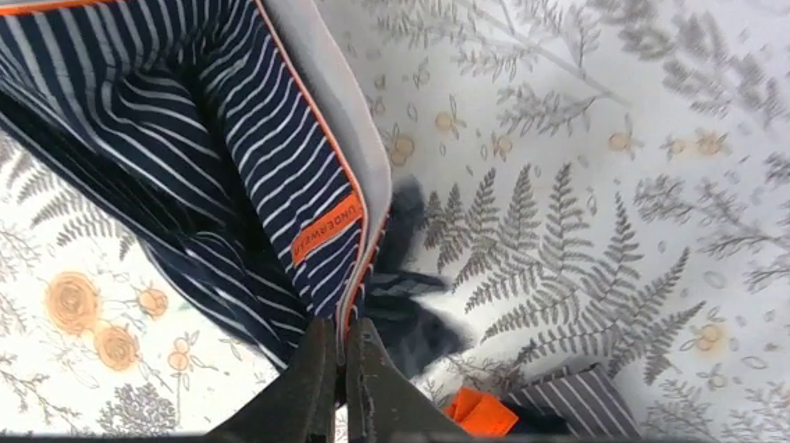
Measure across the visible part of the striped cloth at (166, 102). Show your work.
Physical size ≈ 8.3 cm
Opposite edges: (84, 194), (259, 0)
Size in the image = √((259 − 84)² + (194 − 0)²) = 261 px
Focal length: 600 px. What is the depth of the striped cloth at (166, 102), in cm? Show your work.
Distance = focal length × physical size ÷ size in the image = 600 × 8.3 ÷ 261 = 19.1 cm
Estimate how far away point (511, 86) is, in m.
0.312
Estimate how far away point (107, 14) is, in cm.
16.7
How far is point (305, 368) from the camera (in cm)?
10.6
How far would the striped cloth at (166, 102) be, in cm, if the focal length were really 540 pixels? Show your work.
Distance = focal length × physical size ÷ size in the image = 540 × 8.3 ÷ 261 = 17.2 cm
